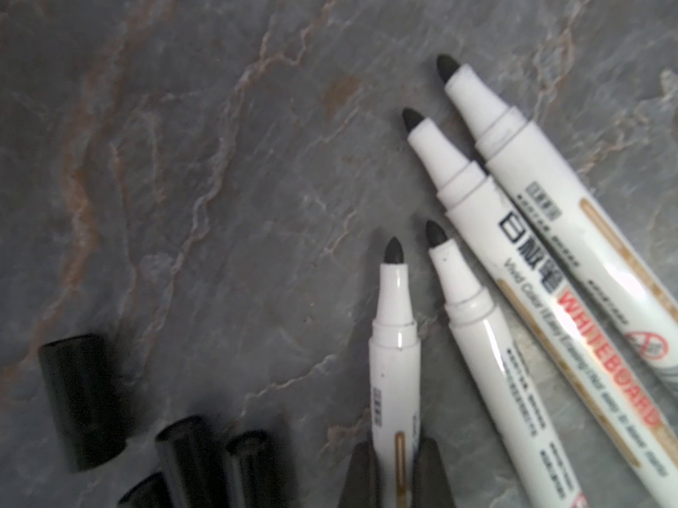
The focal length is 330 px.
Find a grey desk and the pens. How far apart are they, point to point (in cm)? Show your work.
Grey desk: pixel (169, 167), depth: about 9.1 cm
Pens: pixel (546, 303), depth: about 7.8 cm
Difference in the image plane: about 10.4 cm
Depth difference = 9.1 - 7.8 = 1.3 cm
Distance = sqrt(difference in the image plane^2 + depth difference^2) = sqrt(10.4^2 + 1.3^2) = 10.5 cm
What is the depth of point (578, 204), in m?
0.076
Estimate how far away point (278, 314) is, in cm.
9.5
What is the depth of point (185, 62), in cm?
8.7
